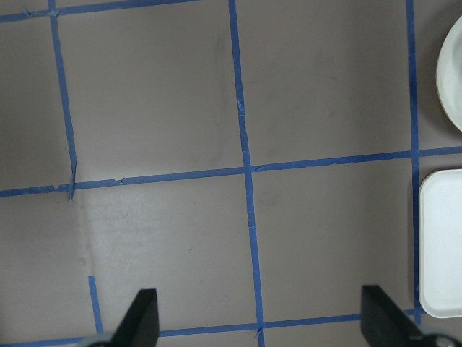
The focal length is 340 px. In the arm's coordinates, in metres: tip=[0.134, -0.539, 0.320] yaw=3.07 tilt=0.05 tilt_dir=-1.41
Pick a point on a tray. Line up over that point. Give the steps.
Tray: pixel (442, 246)
Going straight down, the gripper lands at: (243, 198)
Gap right in the image ≈ 0.291 m
Gap up in the image ≈ -0.077 m
Image right, in the arm's axes = (cos(yaw), sin(yaw)) = (cos(3.07), sin(3.07)) = (-0.997, 0.072)
Image up, in the arm's axes = (-sin(yaw), cos(yaw)) = (-0.072, -0.997)
Move = gap right · image right + gap up · image up = 0.291 · (-0.997, 0.072) + (-0.077) · (-0.072, -0.997) = (-0.285, 0.098) m
Goal = tip + move = (0.134, -0.539) + (-0.285, 0.098) = (-0.151, -0.441) m
Length of the move = √((-0.285)² + 0.098²) = 0.301 m
Lined up before moving (within 0.02 m)? 0.301 ≥ 0.02, so no
